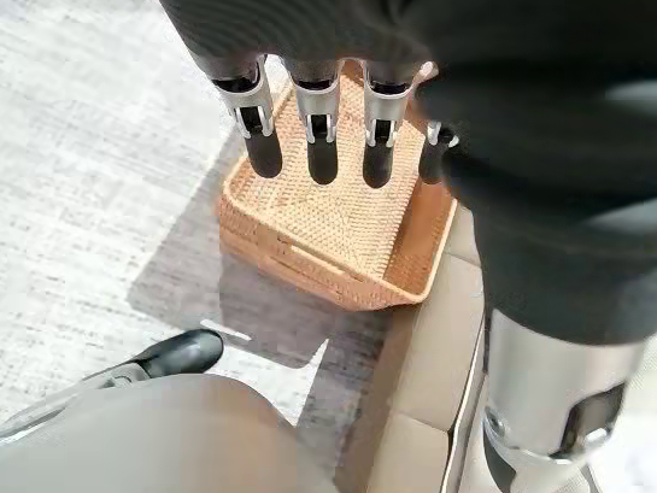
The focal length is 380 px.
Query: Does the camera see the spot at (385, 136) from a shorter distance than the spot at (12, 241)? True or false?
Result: true
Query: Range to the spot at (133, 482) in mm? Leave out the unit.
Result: 151
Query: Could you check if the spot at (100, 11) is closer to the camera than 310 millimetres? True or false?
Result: false
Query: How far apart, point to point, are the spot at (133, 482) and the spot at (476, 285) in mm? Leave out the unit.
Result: 404
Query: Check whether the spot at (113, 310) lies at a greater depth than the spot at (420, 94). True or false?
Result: true
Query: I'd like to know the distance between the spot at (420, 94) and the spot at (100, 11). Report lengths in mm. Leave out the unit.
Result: 774
